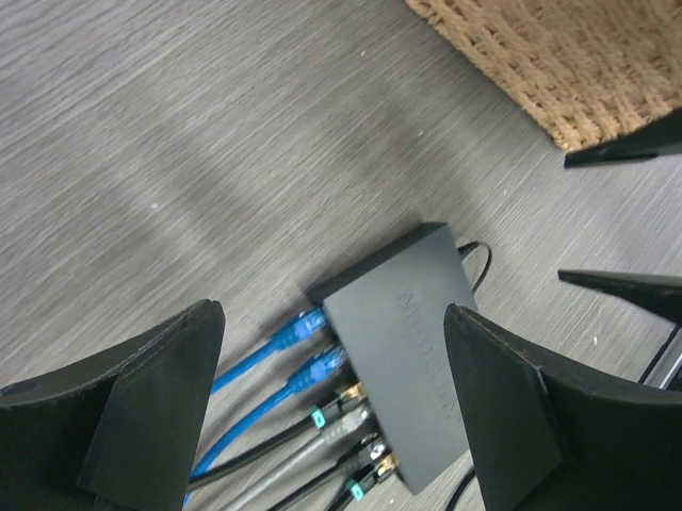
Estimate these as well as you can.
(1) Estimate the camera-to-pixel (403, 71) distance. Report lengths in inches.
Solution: 10.8
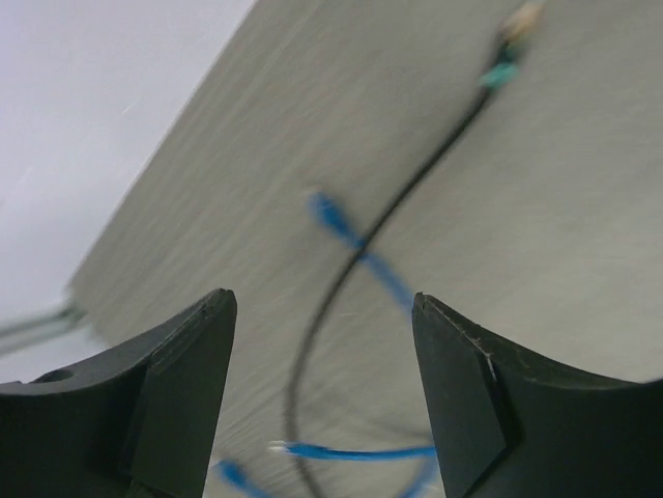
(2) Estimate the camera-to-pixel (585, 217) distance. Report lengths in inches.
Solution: 9.2
